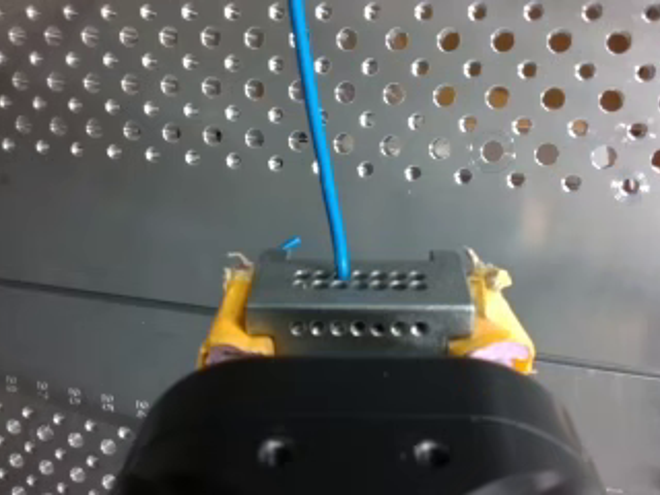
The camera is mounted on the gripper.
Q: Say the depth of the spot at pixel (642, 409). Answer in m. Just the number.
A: 0.251
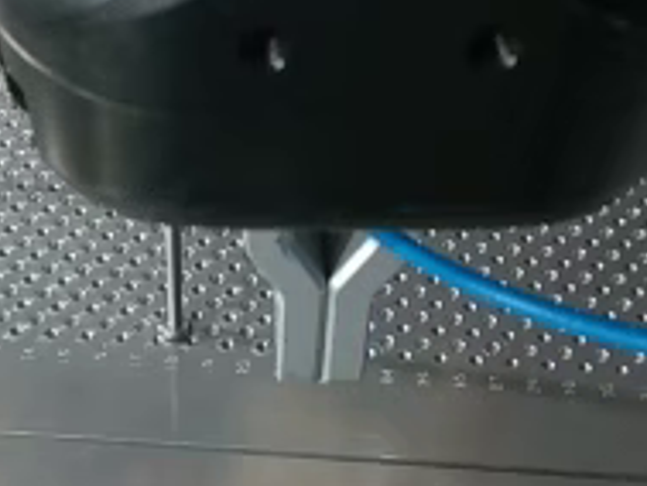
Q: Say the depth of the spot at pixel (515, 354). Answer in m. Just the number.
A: 0.595
